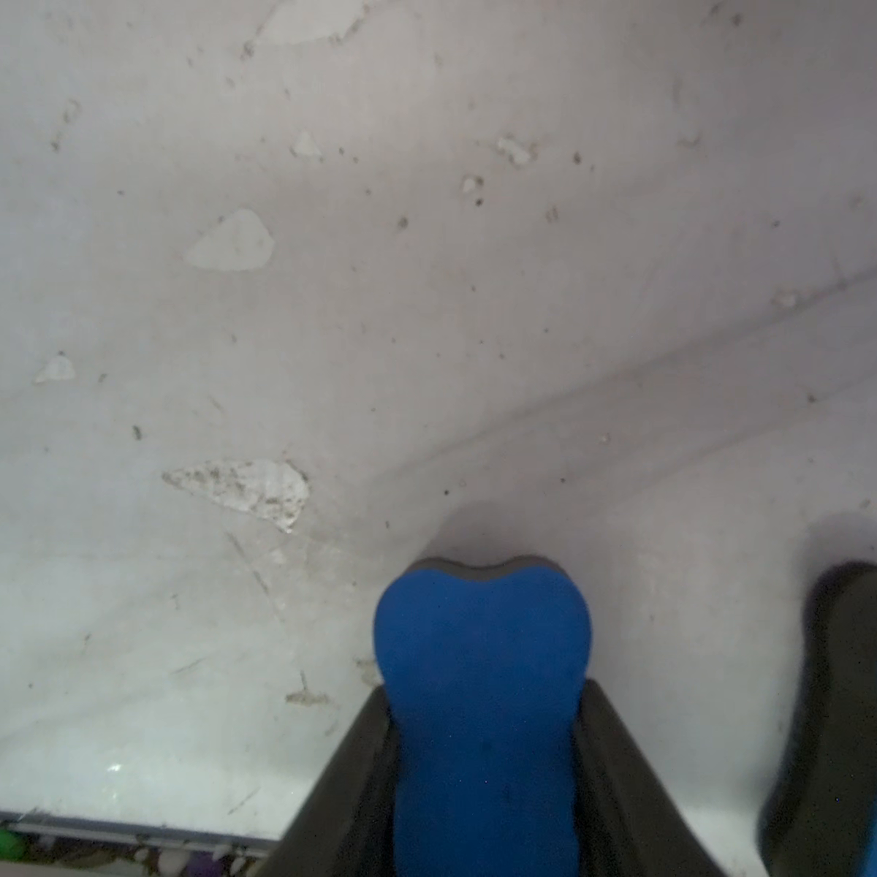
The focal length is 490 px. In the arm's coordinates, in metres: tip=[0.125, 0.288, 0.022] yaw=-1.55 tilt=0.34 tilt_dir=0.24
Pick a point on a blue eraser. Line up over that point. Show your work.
Blue eraser: at (484, 685)
Spot straight below the gripper: (484, 709)
Error right in the image ≈ 0.001 m
Error up in the image ≈ 0.012 m
Image right, in the arm's axes = (cos(yaw), sin(yaw)) = (cos(-1.55), sin(-1.55)) = (0.021, -1.000)
Image up, in the arm's axes = (-sin(yaw), cos(yaw)) = (1.000, 0.021)
Move = error right × image right + error up × image up = 0.001 × (0.021, -1.000) + 0.012 × (1.000, 0.021) = (0.012, -0.001) m
New position = tip + move = (0.125, 0.288) + (0.012, -0.001) = (0.137, 0.287) m
Distance to move = √(0.012² + (-0.001)²) = 0.012 m
Lined up already (within 0.02 m)? 0.012 < 0.02, so yes
